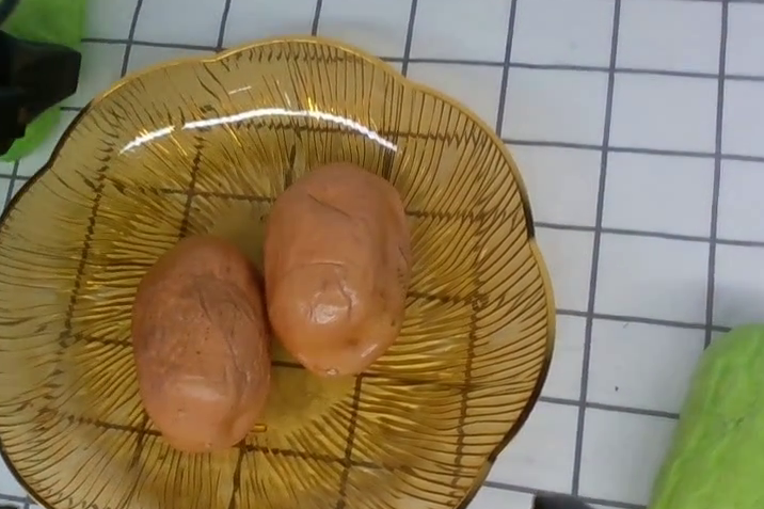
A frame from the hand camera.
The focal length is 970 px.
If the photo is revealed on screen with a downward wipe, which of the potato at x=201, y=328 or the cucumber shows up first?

the potato

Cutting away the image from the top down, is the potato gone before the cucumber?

yes

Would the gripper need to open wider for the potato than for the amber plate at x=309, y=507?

no

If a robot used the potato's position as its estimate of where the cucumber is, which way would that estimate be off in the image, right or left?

left

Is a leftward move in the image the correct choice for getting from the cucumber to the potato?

yes

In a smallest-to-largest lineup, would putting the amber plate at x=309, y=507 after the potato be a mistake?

no

